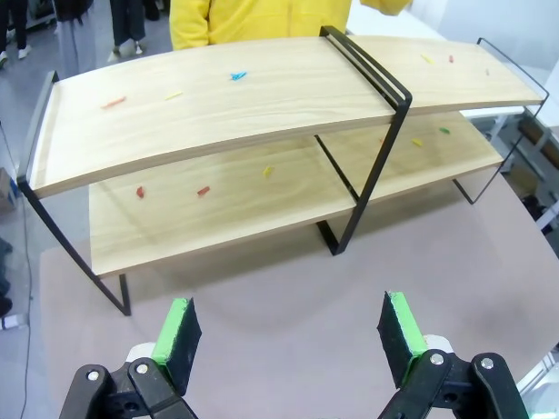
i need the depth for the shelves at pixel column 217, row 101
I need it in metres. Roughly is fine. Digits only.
0.34
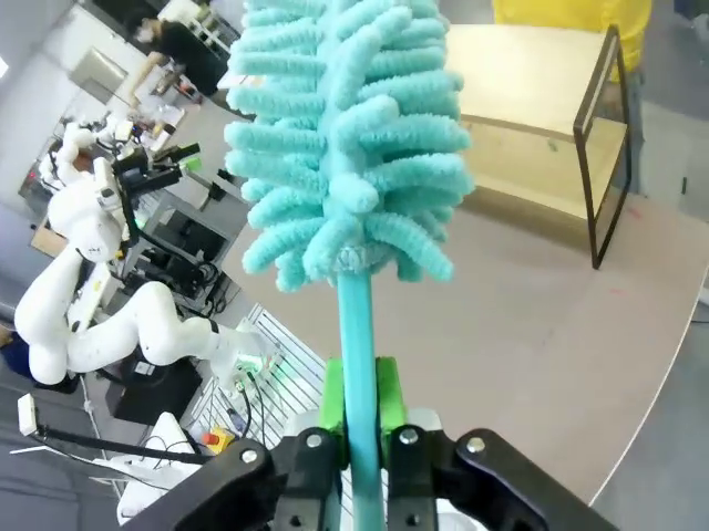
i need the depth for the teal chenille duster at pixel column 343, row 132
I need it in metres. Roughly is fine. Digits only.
0.10
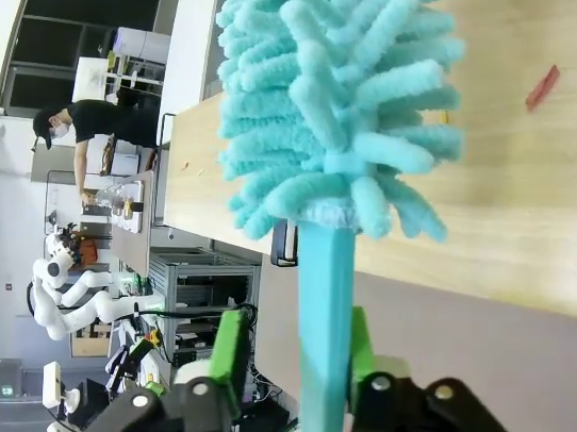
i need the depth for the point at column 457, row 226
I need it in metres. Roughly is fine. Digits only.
0.21
